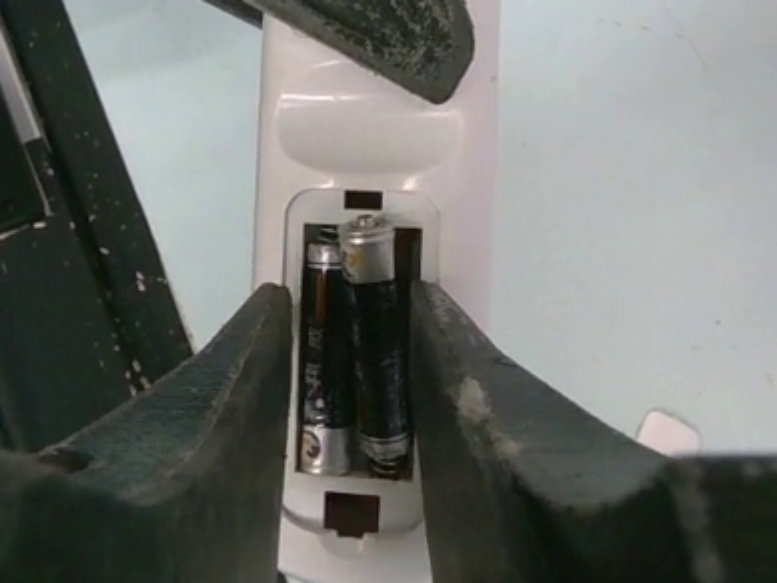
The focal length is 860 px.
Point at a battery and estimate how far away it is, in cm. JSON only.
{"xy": [367, 235], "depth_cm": 14.8}
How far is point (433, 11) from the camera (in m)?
0.142
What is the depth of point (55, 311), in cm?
40.3
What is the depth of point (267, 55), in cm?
15.7
